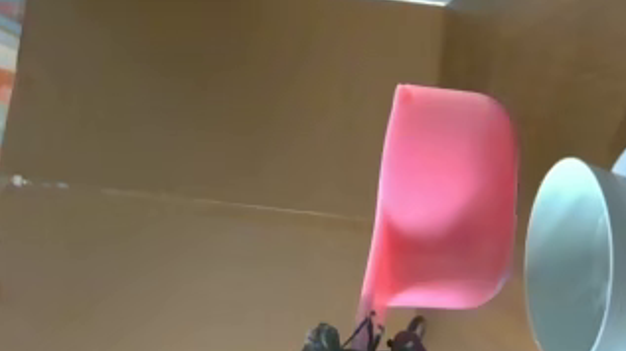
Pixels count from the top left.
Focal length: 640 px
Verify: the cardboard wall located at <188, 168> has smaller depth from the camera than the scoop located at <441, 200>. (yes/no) no
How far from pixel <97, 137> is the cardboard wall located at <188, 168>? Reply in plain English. The distance of the cardboard wall located at <188, 168> from pixel <97, 137> is about 16.7 cm.
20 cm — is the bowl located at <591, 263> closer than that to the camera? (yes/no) no
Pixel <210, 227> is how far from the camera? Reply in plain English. By my estimate, pixel <210, 227> is 115.6 cm from the camera.
